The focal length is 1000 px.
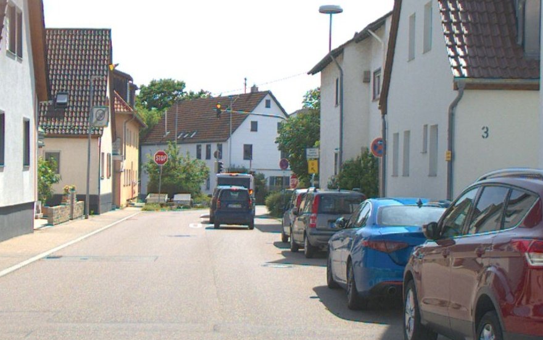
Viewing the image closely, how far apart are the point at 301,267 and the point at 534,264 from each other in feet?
43.6

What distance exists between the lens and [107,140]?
55.2 m

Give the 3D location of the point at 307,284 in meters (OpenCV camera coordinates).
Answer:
(0.60, 1.81, 16.69)

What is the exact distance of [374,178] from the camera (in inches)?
1477

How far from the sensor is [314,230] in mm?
22816

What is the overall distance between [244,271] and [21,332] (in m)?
8.71

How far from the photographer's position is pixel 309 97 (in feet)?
184

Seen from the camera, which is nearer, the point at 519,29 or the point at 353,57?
the point at 519,29

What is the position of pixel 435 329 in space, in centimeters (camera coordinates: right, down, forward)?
(155, 145, 963)

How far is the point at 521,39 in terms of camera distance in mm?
22742

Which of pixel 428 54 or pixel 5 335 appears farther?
pixel 428 54

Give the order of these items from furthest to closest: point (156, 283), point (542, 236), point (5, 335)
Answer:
point (156, 283) > point (5, 335) > point (542, 236)

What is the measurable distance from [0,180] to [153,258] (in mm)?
4914

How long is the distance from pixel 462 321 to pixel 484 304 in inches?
43.7

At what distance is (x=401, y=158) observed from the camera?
2825 cm

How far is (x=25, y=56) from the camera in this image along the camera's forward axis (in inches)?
1103

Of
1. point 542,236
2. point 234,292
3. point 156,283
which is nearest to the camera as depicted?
point 542,236

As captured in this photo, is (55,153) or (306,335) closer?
(306,335)

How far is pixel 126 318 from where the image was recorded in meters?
11.9

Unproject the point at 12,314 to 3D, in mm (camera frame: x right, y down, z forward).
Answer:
(-3197, 1702, 12054)

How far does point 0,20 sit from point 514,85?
11.8 metres

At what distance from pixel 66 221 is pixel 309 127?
62.6 feet

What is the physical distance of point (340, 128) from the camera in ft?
135
